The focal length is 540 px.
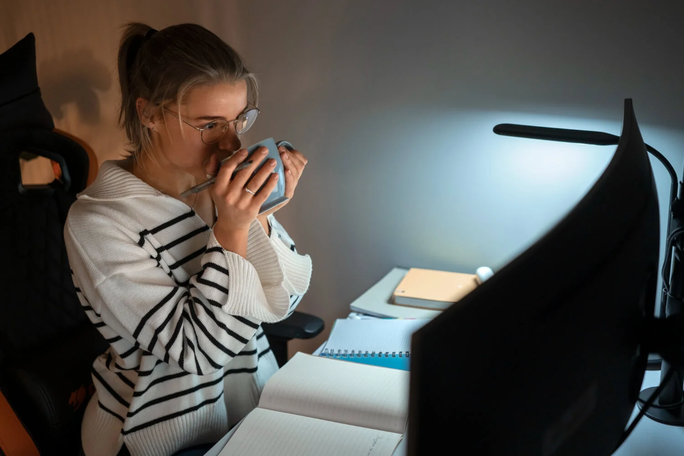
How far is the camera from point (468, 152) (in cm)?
142

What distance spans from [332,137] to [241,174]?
0.73 m

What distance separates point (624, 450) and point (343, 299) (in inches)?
41.0

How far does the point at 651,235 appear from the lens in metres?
0.58

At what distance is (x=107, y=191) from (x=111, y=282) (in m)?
0.18

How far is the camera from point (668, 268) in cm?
87

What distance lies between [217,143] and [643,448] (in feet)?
2.76

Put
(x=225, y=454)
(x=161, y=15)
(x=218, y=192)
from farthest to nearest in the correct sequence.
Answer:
1. (x=161, y=15)
2. (x=218, y=192)
3. (x=225, y=454)

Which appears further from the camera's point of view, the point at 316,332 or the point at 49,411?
the point at 316,332

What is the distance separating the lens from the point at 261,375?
3.73 ft

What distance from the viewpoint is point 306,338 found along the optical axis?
121 centimetres

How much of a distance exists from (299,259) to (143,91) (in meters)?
0.45

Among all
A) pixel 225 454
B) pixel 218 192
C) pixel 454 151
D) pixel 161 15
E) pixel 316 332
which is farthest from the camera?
pixel 161 15

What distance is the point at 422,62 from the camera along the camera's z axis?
4.63ft

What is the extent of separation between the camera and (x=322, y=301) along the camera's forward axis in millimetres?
1795

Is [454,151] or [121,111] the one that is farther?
[454,151]

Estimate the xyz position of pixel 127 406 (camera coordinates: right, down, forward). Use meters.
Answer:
(-0.40, 0.33, 1.00)

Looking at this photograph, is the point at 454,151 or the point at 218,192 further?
the point at 454,151

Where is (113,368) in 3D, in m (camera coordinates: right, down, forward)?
(-0.43, 0.27, 1.01)

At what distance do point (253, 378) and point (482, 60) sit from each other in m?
0.93

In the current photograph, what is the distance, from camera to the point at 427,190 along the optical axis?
4.95ft

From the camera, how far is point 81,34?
192cm

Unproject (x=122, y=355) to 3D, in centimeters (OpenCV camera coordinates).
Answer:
(-39, 23, 96)
